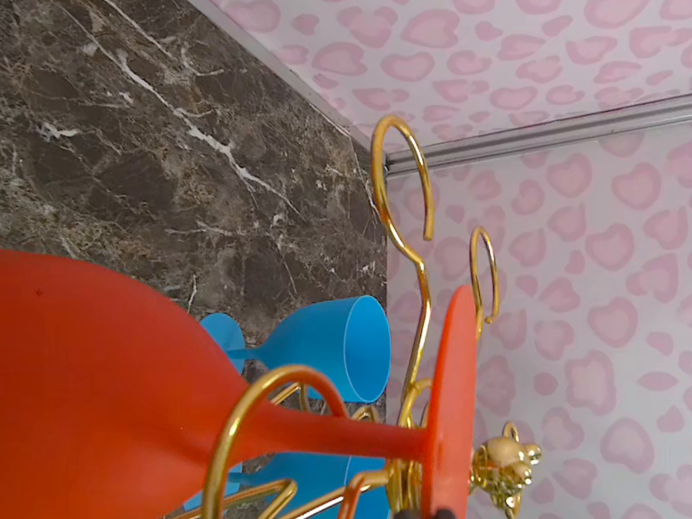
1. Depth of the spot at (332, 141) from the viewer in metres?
0.747
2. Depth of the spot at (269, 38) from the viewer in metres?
0.651
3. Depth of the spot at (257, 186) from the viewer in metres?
0.598
